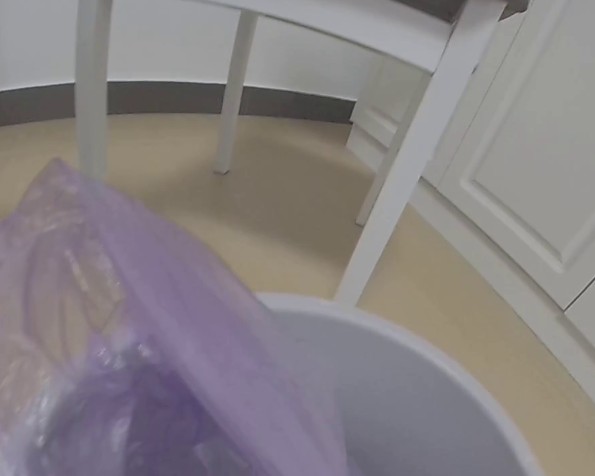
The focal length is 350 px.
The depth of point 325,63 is 113.5cm.
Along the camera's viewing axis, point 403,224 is 79.3cm out.
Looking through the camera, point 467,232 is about 74.1cm away.
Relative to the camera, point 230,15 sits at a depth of 92.8cm.
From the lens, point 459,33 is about 22.6cm away.
